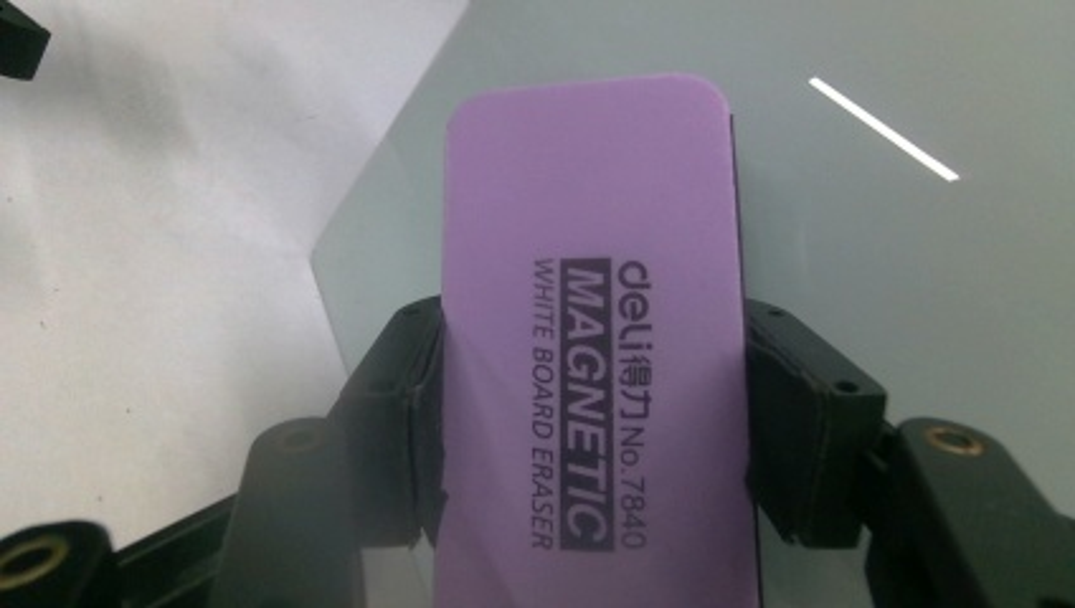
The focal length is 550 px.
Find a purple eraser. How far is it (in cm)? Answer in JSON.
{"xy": [599, 513], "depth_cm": 7.4}
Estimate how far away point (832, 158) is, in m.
0.107
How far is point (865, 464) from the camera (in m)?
0.064
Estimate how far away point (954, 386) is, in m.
0.092
